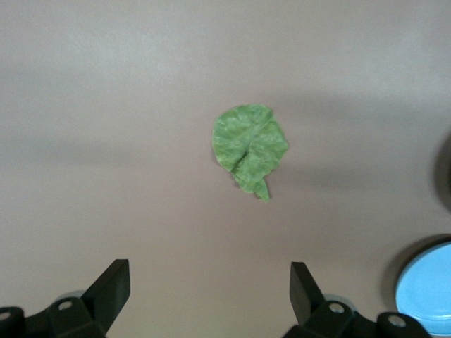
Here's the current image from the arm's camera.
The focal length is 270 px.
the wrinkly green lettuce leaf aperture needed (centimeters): 10.7
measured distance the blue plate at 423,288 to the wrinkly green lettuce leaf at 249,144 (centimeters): 40.4
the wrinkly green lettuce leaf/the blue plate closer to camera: wrinkly green lettuce leaf
